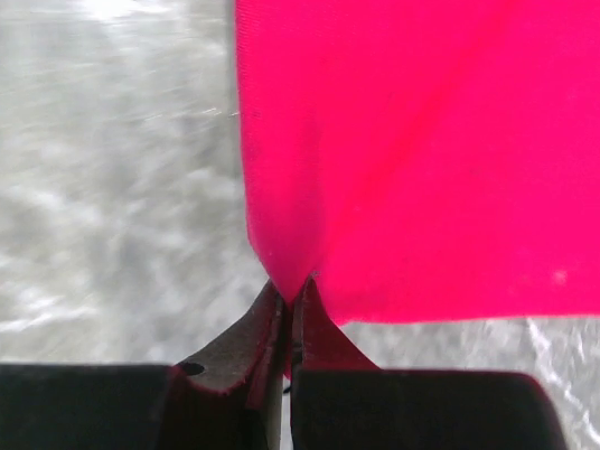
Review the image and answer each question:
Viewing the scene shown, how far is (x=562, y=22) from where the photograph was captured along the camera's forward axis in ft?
0.475

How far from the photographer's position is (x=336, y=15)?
13.8cm

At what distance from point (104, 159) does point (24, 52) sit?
4.1cm

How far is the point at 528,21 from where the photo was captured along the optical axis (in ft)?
0.473

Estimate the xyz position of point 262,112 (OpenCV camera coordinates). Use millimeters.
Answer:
(-13, -38, 151)

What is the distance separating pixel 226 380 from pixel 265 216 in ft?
0.412

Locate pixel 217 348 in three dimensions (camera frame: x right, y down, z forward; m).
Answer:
(-0.016, 0.024, 0.087)

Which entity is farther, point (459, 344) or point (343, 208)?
point (459, 344)

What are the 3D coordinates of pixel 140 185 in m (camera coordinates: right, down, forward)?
(-0.059, -0.015, 0.163)

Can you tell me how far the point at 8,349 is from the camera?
18.4 cm

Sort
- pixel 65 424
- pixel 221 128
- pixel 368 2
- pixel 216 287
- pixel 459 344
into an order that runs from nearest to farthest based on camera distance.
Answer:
pixel 65 424 → pixel 368 2 → pixel 221 128 → pixel 216 287 → pixel 459 344

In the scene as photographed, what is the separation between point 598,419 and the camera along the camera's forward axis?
0.758 ft

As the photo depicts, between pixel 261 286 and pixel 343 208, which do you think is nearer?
pixel 343 208

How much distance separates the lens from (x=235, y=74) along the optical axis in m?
0.151

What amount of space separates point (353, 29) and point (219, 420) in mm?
127

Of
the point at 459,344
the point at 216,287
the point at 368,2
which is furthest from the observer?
the point at 459,344

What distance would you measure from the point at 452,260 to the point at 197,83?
4.67 inches

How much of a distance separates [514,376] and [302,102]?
12.6cm

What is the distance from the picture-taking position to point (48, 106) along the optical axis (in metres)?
0.151

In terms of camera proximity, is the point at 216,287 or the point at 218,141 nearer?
the point at 218,141

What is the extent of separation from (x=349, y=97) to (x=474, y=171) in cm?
5.6

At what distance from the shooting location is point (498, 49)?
147 millimetres

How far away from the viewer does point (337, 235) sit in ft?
0.545
